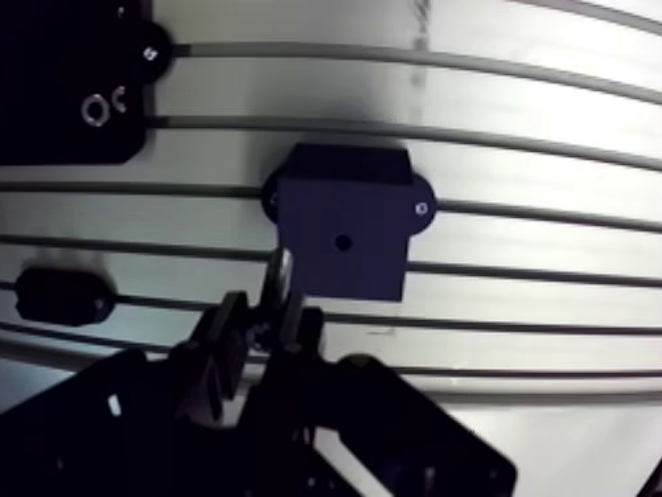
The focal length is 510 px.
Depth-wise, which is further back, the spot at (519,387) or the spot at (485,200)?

spot at (519,387)

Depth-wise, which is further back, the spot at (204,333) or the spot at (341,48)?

spot at (341,48)

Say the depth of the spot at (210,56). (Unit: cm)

31.1

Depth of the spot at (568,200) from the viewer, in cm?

33.4

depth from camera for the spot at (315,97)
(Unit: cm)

31.8

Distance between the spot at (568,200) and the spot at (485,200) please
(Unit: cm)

6.3

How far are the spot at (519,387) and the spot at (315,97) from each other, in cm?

30.3

